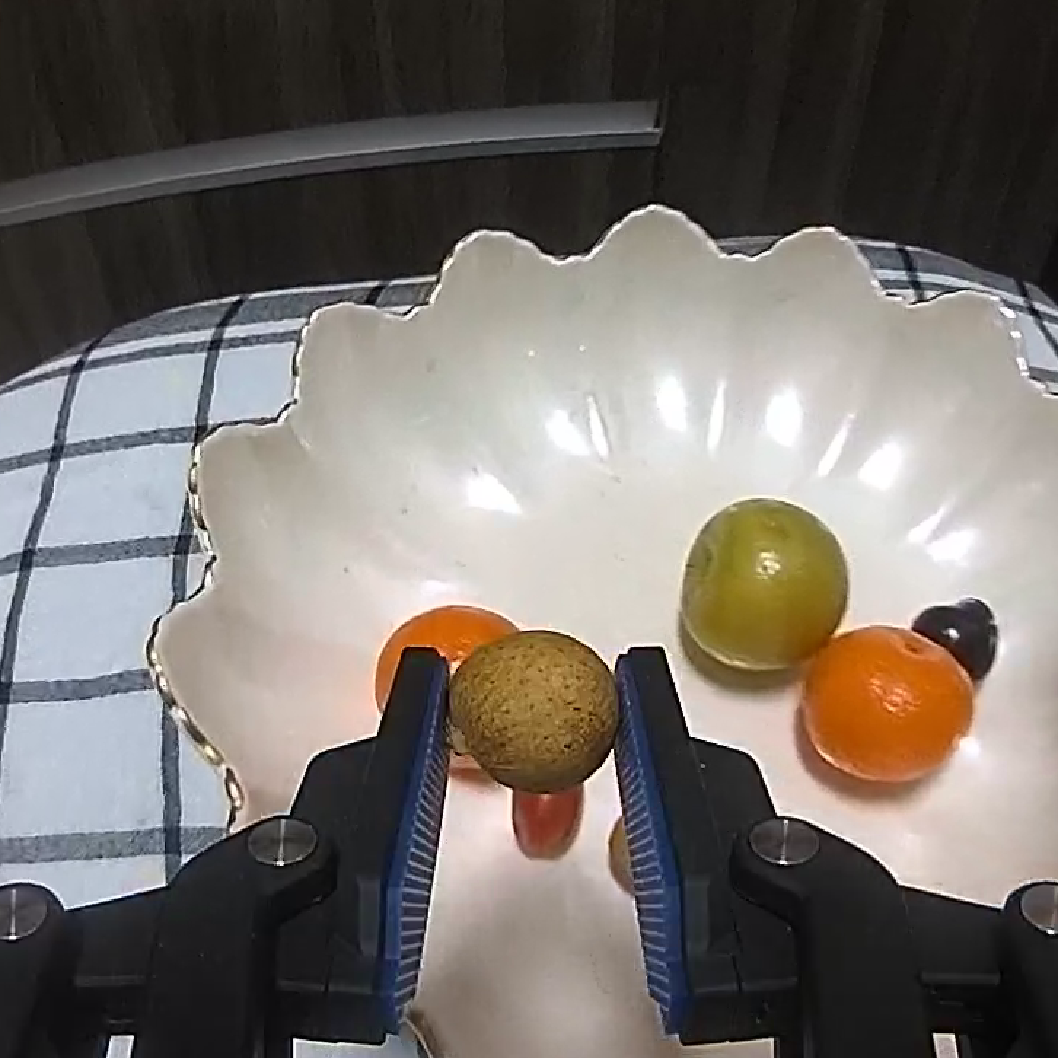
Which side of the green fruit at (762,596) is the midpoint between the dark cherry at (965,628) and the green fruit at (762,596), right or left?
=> right
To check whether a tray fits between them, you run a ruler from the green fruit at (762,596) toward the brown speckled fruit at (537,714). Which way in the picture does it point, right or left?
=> left
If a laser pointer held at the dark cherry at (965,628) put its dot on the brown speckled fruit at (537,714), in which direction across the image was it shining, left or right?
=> left
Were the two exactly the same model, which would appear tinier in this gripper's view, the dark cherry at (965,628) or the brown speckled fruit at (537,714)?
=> the dark cherry
